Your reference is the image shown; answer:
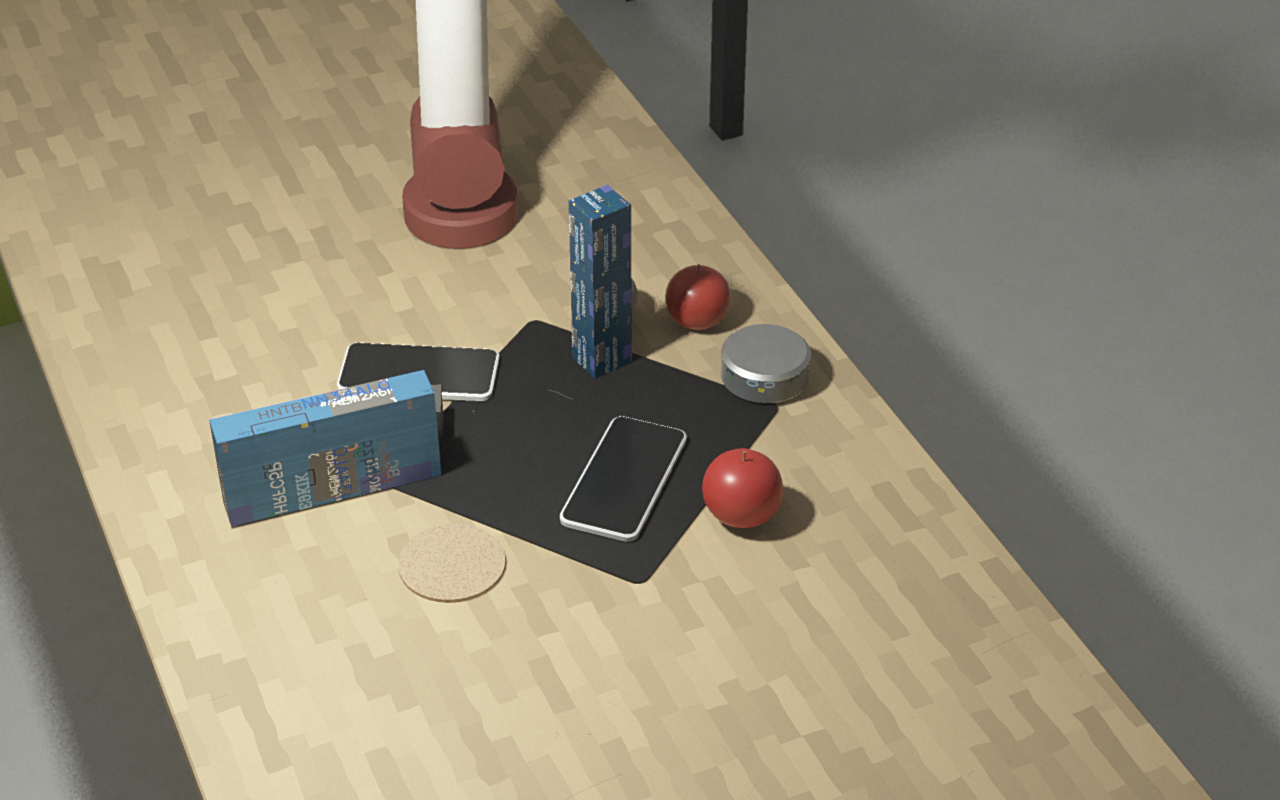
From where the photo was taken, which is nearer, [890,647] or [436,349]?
[890,647]

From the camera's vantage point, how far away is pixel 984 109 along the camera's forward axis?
11.790 feet

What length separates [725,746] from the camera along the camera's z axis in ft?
5.644

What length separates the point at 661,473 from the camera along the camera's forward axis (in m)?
1.950

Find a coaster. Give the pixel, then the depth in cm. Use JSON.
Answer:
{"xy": [451, 563], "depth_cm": 187.1}

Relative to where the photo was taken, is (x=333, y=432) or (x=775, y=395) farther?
(x=775, y=395)

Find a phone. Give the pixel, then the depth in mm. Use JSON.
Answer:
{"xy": [623, 479], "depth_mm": 1943}

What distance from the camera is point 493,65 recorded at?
2497 mm

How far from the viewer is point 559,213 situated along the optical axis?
227.4 cm

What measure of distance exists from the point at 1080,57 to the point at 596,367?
1.928 meters

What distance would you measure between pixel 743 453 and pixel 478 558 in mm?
248

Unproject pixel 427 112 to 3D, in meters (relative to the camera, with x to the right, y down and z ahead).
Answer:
(-0.212, -0.287, 2.157)

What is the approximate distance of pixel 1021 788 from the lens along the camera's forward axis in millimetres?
1688

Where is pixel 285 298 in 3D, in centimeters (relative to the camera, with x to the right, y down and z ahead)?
(-35.5, -10.2, 216.3)

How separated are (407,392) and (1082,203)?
1770 millimetres

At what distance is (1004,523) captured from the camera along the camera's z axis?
9.309 ft

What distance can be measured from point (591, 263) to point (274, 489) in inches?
13.88

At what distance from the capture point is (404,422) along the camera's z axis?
190.4 cm

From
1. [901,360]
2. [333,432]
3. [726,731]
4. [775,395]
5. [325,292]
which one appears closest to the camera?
[726,731]
